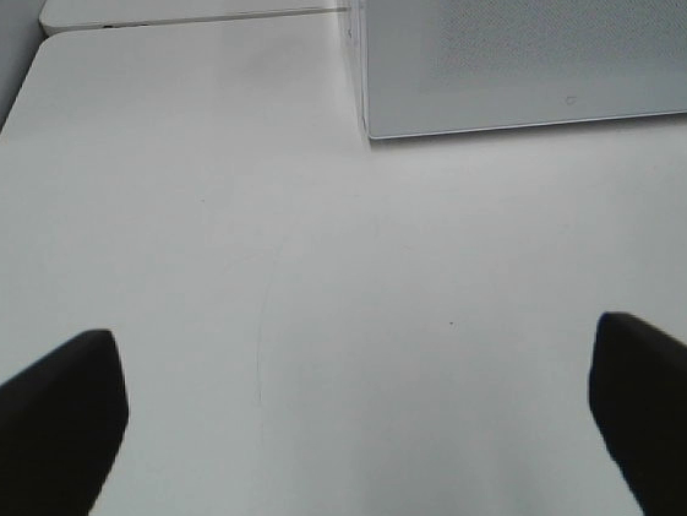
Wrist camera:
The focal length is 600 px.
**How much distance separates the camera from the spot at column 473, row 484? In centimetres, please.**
36 cm.

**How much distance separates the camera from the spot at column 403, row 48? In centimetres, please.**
46 cm.

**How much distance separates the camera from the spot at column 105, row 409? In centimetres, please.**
11 cm.

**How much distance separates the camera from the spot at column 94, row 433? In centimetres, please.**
11 cm.

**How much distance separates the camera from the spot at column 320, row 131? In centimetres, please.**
57 cm.

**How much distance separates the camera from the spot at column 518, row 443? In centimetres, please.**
38 cm.

